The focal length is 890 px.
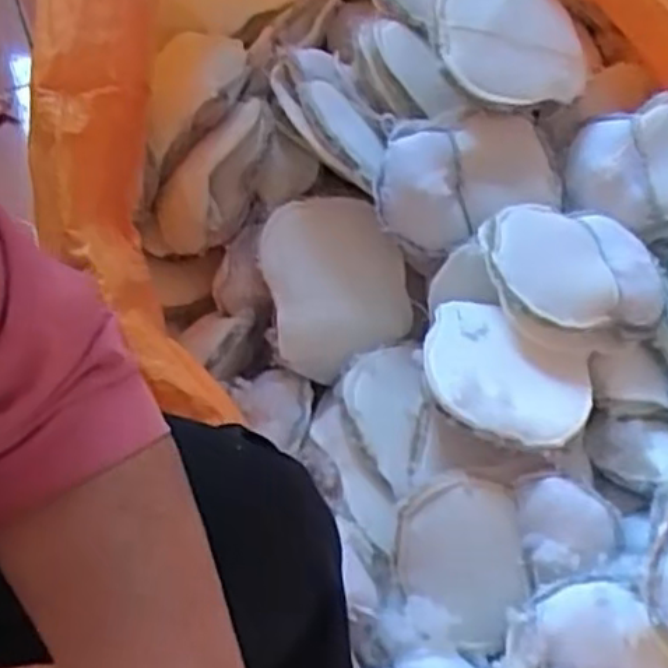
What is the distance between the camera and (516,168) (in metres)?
0.89

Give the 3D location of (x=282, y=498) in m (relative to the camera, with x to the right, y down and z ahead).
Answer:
(-0.026, 0.084, 0.463)

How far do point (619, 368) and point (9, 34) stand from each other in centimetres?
92.3

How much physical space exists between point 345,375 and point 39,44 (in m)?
0.39

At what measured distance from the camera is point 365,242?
0.86 metres

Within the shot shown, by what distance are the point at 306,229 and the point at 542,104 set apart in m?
0.26

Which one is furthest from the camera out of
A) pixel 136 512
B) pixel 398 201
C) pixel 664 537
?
pixel 398 201

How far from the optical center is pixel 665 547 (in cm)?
66.4

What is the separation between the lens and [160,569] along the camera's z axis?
348 mm

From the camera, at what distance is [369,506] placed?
79.6cm

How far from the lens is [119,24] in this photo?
0.69 meters

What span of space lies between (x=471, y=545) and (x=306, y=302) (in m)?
0.28

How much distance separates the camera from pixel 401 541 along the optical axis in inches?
28.94

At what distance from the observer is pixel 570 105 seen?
2.891 feet

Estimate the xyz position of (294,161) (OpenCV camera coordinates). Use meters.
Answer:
(-0.041, -0.178, 0.911)

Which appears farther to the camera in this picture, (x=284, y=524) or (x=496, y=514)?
(x=496, y=514)

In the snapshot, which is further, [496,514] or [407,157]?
[407,157]

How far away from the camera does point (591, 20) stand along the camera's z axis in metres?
0.94

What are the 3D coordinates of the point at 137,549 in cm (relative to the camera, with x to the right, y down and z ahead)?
(-7.6, 8.4, 35.1)

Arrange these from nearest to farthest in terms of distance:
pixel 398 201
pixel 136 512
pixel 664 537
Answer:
pixel 136 512 < pixel 664 537 < pixel 398 201

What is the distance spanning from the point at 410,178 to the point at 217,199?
0.630 feet

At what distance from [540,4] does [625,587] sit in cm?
54.9
